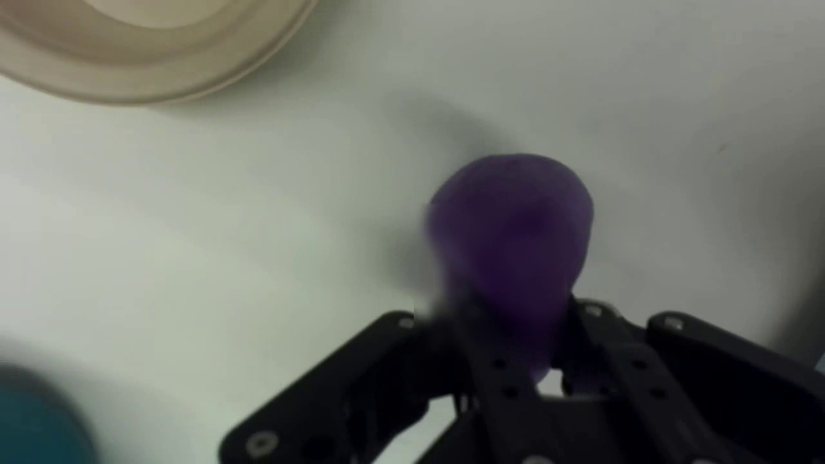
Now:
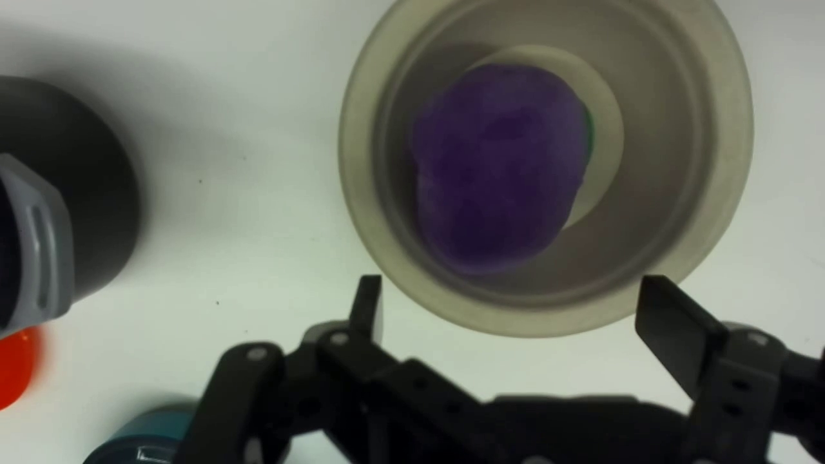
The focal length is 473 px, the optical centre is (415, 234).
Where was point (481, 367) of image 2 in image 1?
[72, 200]
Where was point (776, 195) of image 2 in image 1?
[418, 44]
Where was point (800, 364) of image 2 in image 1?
on the gripper
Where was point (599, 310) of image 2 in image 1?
[157, 80]
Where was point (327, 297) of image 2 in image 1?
out of view
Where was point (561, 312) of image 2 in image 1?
[107, 71]
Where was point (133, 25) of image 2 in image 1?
out of view
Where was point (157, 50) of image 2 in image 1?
out of view
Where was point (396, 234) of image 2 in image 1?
out of view
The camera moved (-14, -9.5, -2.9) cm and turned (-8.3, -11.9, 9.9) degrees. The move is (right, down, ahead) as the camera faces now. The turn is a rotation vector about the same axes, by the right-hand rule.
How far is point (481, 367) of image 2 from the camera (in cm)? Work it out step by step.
Same point in image 1: (72, 200)
Lens distortion: small
With the camera's turn undone = (72, 200) rotated by (8.3, 11.9, -9.9) degrees = (195, 184)
Parallax in x = 195 - 481 = -286 px
Pixels from centre = 195 - 415 = -220 px
Depth = (focal length * move right - pixels from centre * move ahead) / parallax = (473 * (-14) - (-220) * (-2.9)) / (-286) = (-6622 - 638) / (-286) = -7260 / (-286) = 25.4 cm
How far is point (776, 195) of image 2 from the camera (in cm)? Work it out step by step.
Same point in image 1: (418, 44)
Lens distortion: small
With the camera's turn undone = (418, 44) rotated by (8.3, 11.9, -9.9) degrees = (479, -51)
Parallax in x = 479 - 776 = -297 px
Pixels from centre = 479 - 415 = 64 px
Depth = (focal length * move right - pixels from centre * move ahead) / parallax = (473 * (-14) - 64 * (-2.9)) / (-297) = (-6622 - (-185.6)) / (-297) = -6436.4 / (-297) = 21.7 cm
